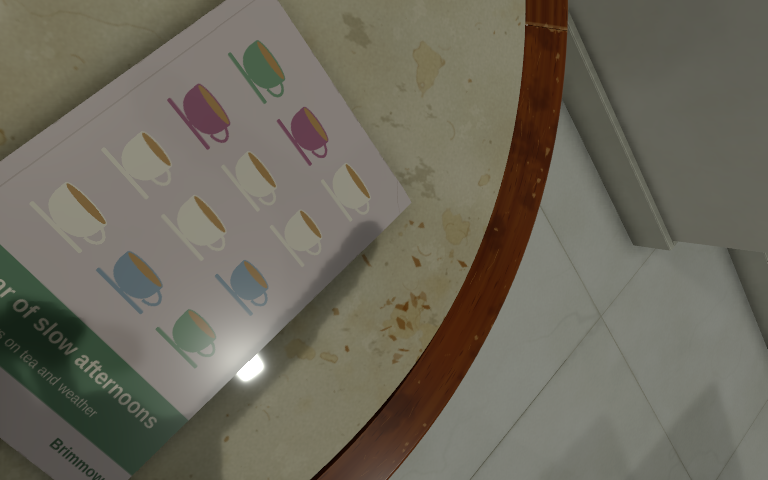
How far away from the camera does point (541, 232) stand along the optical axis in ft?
3.392

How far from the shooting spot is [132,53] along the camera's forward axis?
0.260m

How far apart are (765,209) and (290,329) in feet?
2.768

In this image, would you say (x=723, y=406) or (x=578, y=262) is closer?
(x=578, y=262)

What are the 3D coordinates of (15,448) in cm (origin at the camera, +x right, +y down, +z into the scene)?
(-14.5, 8.2, 24.5)

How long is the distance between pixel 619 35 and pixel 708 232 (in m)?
0.369

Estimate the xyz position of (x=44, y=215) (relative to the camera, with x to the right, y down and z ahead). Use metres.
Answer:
(-0.132, -0.009, 0.241)

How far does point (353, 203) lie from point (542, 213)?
77.1 cm

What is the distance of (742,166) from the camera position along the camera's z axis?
0.876m

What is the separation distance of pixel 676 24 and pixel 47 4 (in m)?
0.771

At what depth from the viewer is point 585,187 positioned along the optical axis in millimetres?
1076

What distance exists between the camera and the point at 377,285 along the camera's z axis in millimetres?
336

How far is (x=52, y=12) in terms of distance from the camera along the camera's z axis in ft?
0.798

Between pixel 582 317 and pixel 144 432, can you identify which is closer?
pixel 144 432

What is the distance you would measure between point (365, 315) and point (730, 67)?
684 mm

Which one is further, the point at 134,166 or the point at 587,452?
the point at 587,452

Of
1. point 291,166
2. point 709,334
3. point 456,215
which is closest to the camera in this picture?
point 291,166

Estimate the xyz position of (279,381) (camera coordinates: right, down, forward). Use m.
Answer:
(-0.052, 0.071, 0.312)

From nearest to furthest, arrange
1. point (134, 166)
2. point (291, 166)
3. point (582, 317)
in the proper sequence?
point (134, 166), point (291, 166), point (582, 317)

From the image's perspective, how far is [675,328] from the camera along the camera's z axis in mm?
1260

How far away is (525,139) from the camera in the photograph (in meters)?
0.378

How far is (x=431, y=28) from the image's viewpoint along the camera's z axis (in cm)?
33.4

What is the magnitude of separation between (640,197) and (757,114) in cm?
27.0
